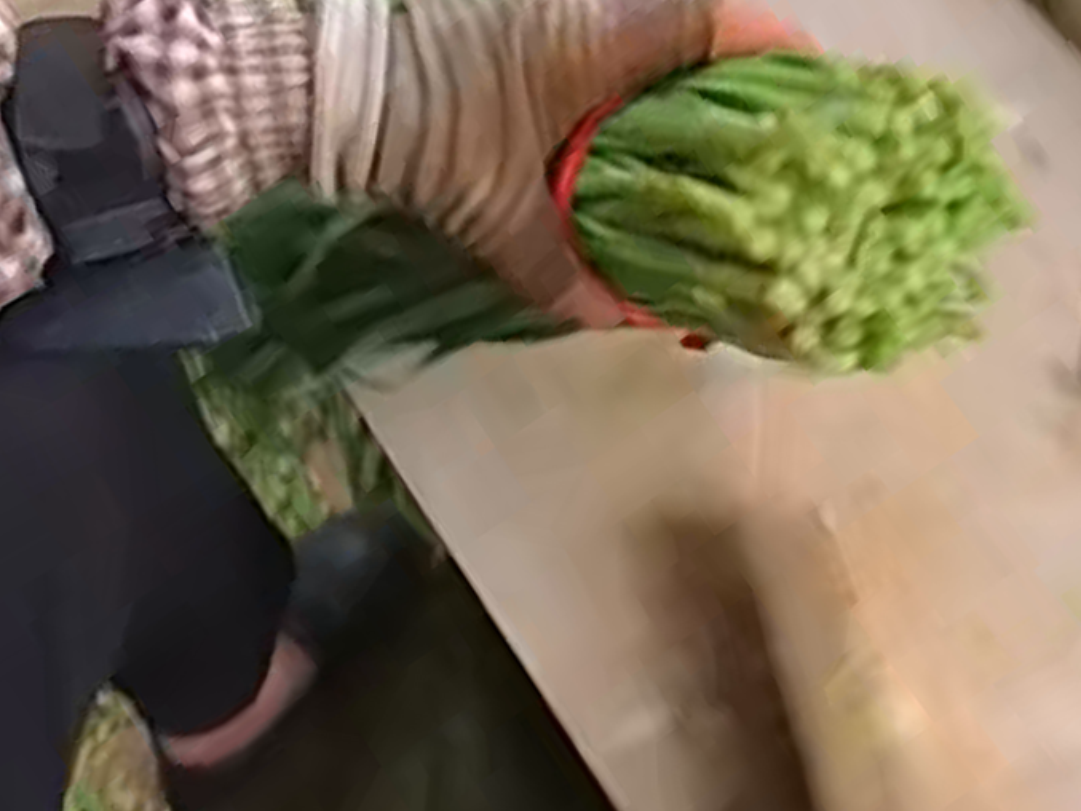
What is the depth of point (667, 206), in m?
0.393
